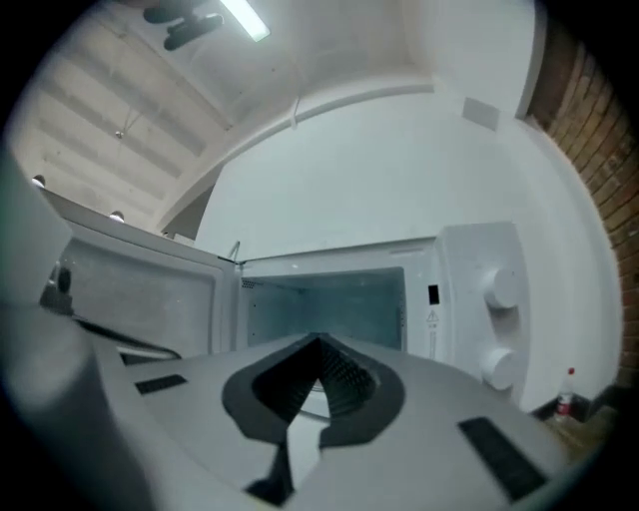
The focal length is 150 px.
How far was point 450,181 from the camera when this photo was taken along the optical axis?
463 mm

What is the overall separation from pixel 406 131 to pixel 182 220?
4.506m

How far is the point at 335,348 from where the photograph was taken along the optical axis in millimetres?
81

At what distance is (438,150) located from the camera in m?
0.520

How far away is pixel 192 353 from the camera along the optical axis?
0.539 ft

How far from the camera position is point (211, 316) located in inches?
8.23

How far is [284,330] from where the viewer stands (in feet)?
1.241

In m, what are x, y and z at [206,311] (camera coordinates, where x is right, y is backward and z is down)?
(-0.184, -0.203, 0.091)

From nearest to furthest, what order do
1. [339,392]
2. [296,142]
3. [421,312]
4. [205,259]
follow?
[339,392] < [421,312] < [205,259] < [296,142]

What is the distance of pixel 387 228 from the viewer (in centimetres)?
52.1

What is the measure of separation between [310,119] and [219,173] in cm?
140.1

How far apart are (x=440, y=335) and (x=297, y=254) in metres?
0.211

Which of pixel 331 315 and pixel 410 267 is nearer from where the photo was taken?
pixel 410 267

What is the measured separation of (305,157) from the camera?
2.822ft

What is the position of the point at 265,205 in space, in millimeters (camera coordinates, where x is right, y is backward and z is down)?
(-332, -861, -310)

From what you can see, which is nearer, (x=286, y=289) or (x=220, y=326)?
(x=220, y=326)

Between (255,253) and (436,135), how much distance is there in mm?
1164

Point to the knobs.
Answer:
[502,287]
